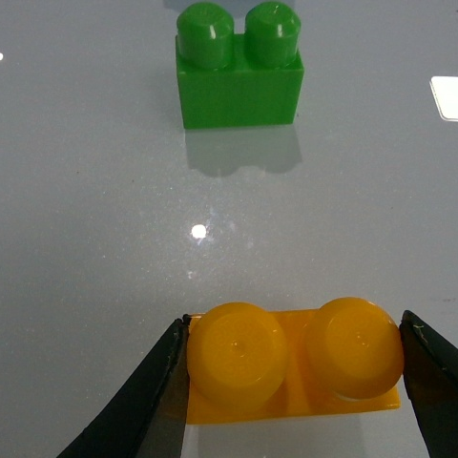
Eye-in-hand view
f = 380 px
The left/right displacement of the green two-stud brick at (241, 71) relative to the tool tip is 12 mm left.
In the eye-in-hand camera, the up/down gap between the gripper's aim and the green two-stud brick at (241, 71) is 46 mm up.
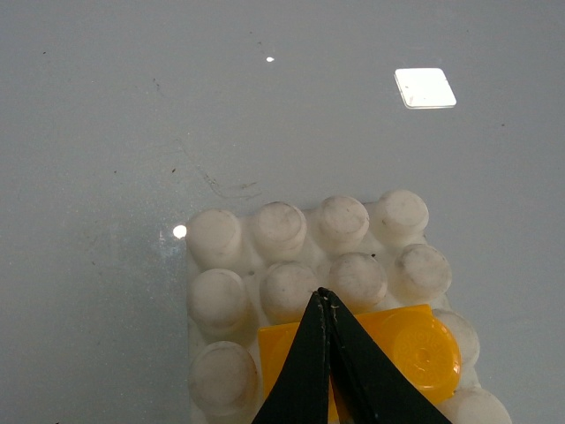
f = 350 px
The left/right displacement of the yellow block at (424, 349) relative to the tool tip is 30 mm right.
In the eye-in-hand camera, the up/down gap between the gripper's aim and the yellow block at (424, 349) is 11 mm down.
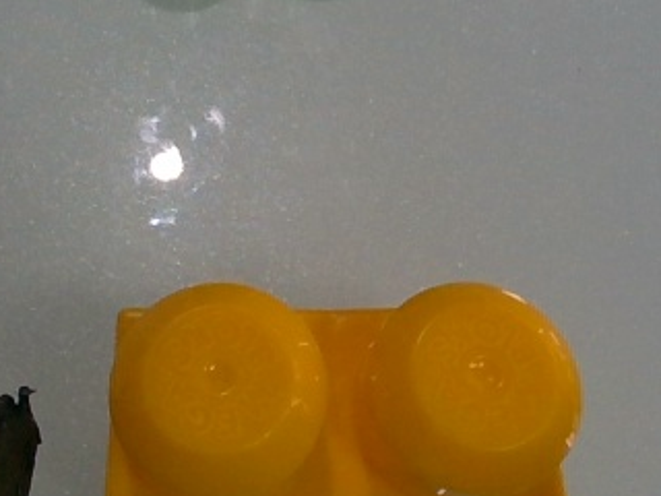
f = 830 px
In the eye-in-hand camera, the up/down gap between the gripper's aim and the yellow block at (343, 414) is 7 mm down.
